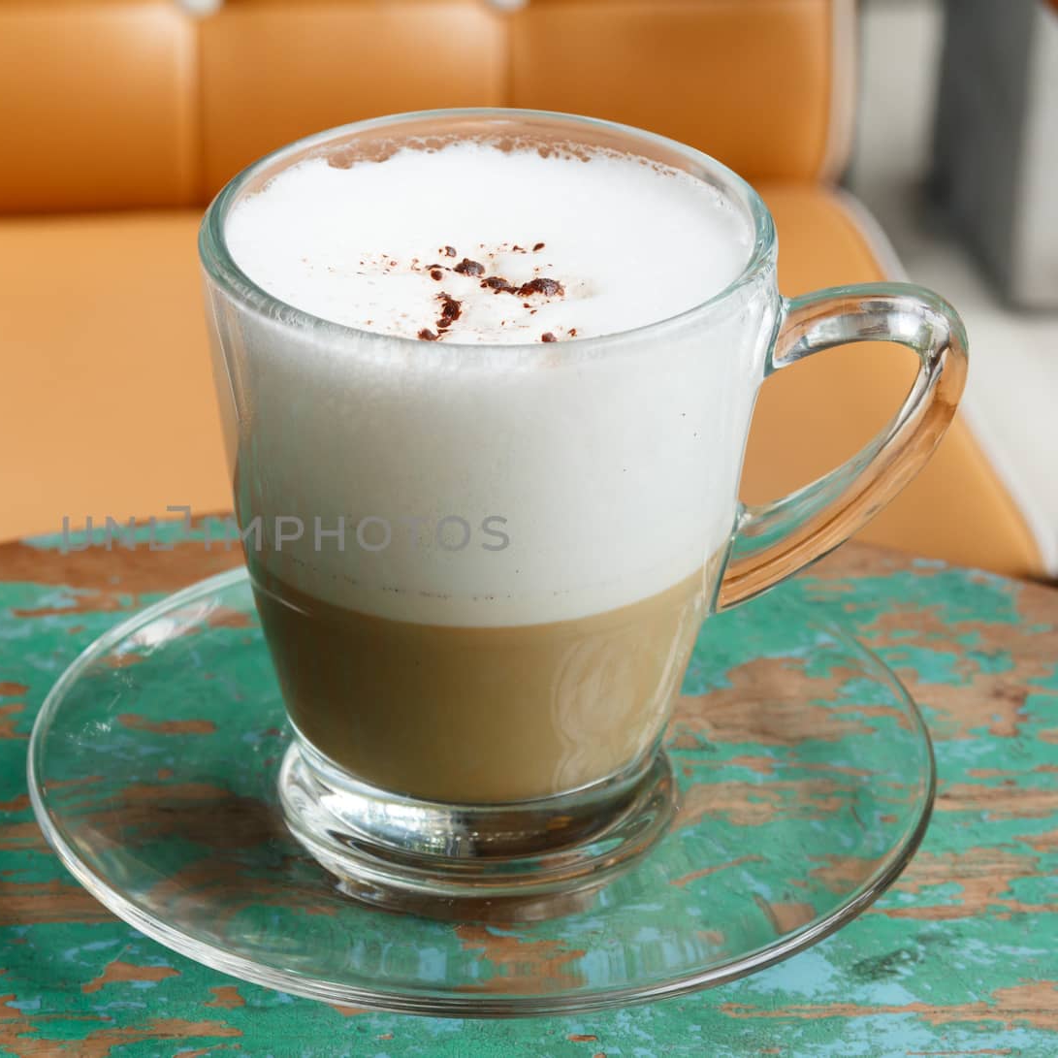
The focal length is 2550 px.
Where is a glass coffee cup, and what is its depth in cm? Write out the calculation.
Location: (517, 532)
Opposite edges: (318, 855), (747, 185)
Size in pixels = sqrt((747 - 318)^2 + (855 - 185)^2) = 796 px
Real size: about 11.9 cm
Depth = focal length * real size / size in pixels = 2550 * 11.9 / 796 = 38.1 cm
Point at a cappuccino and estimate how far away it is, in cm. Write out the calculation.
Location: (491, 434)
Opposite edges: (476, 802), (499, 146)
Size in pixels = sqrt((499 - 476)^2 + (802 - 146)^2) = 656 px
Real size: about 9.7 cm
Depth = focal length * real size / size in pixels = 2550 * 9.7 / 656 = 37.7 cm
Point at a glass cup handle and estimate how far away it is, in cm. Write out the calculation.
Location: (879, 460)
Opposite edges: (726, 608), (925, 292)
Size in pixels = sqrt((925 - 726)^2 + (608 - 292)^2) = 373 px
Real size: about 5.7 cm
Depth = focal length * real size / size in pixels = 2550 * 5.7 / 373 = 39.0 cm
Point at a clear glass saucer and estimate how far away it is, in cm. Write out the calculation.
Location: (625, 936)
Opposite edges: (36, 812), (923, 830)
Size in pixels = sqrt((923 - 36)^2 + (830 - 812)^2) = 887 px
Real size: about 13.9 cm
Depth = focal length * real size / size in pixels = 2550 * 13.9 / 887 = 40.0 cm
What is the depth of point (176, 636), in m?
0.452
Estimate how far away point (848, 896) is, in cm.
37.7
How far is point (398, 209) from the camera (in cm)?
39.7
